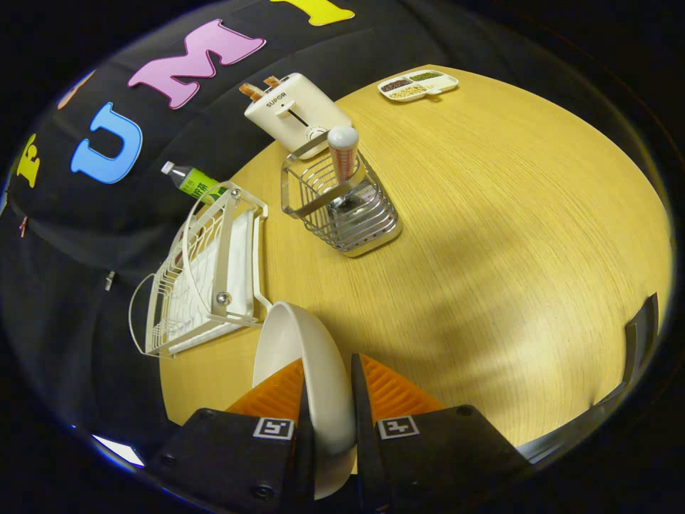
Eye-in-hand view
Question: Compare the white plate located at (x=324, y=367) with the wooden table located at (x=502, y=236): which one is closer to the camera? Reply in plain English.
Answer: Between the white plate located at (x=324, y=367) and the wooden table located at (x=502, y=236), the one more in the foreground is the white plate.

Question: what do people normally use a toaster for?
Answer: it's used for browning slices of bread.

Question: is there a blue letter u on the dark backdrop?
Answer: yes, there is.

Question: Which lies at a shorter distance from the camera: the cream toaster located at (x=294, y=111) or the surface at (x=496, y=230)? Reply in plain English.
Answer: Between the cream toaster located at (x=294, y=111) and the surface at (x=496, y=230), the one more in the foreground is the surface at (x=496, y=230).

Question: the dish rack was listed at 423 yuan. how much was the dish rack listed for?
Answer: it was listed at 423 yuan.

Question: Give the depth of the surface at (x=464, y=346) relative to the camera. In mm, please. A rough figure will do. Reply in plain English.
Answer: The camera is separated from the surface at (x=464, y=346) by 145mm.

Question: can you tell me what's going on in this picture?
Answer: a gripper with orange pads is holding a white dish over a wooden table that has kitchen items on it, with colorful letters on a dark backdrop behind.

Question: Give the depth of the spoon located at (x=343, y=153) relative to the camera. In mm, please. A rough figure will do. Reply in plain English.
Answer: Measured from the camera, the spoon located at (x=343, y=153) is 103mm away.

